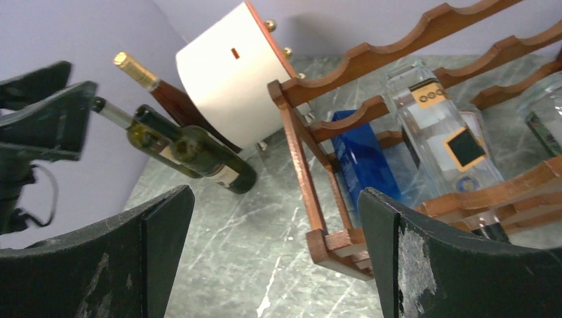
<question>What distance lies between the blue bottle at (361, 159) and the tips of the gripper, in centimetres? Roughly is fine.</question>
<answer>35 cm</answer>
